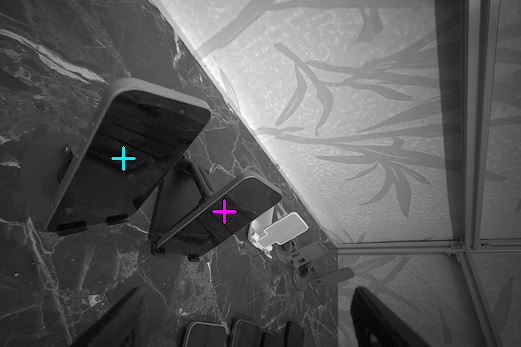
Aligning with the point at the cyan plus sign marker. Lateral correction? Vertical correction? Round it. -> Move the gripper 8 centimeters left and 3 centimeters up.
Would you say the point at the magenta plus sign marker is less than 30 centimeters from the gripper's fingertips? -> yes
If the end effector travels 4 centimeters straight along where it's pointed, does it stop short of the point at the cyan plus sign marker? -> yes
